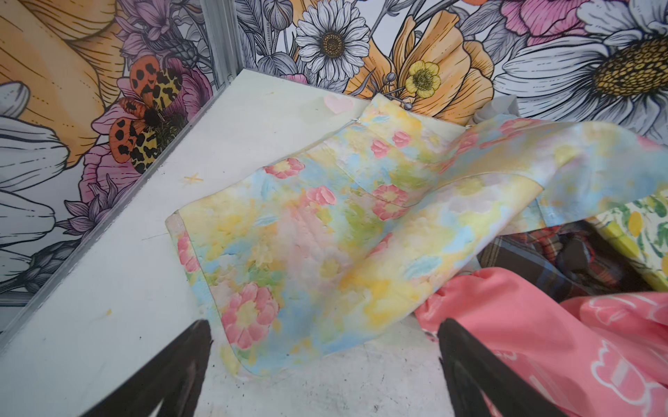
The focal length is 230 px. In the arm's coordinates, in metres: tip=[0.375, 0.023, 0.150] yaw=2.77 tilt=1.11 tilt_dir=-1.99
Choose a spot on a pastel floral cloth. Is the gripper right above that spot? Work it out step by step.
Pastel floral cloth: pixel (316, 251)
Spot straight below the gripper: (310, 360)
Error right in the image ~ 0.003 m
Error up in the image ~ 0.085 m
Image right, in the arm's axes = (cos(yaw), sin(yaw)) = (cos(2.77), sin(2.77)) = (-0.932, 0.363)
Image up, in the arm's axes = (-sin(yaw), cos(yaw)) = (-0.363, -0.932)
Move = error right * image right + error up * image up = 0.003 * (-0.932, 0.363) + 0.085 * (-0.363, -0.932) = (-0.034, -0.078) m
Goal = tip + move = (0.375, 0.023) + (-0.034, -0.078) = (0.341, -0.055) m
Distance to move = sqrt((-0.034)**2 + (-0.078)**2) = 0.085 m
Lined up (within 0.02 m)? 0.085 >= 0.02, so no
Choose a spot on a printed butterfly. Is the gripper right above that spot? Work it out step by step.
Printed butterfly: pixel (140, 138)
Spot straight below the gripper: (310, 360)
Error right in the image ~ -0.240 m
Error up in the image ~ 0.244 m
Image right, in the arm's axes = (cos(yaw), sin(yaw)) = (cos(2.77), sin(2.77)) = (-0.932, 0.363)
Image up, in the arm's axes = (-sin(yaw), cos(yaw)) = (-0.363, -0.932)
Move = error right * image right + error up * image up = -0.240 * (-0.932, 0.363) + 0.244 * (-0.363, -0.932) = (0.135, -0.315) m
Goal = tip + move = (0.375, 0.023) + (0.135, -0.315) = (0.510, -0.292) m
Distance to move = sqrt(0.135**2 + (-0.315)**2) = 0.343 m
Lined up (within 0.02 m)? 0.343 >= 0.02, so no
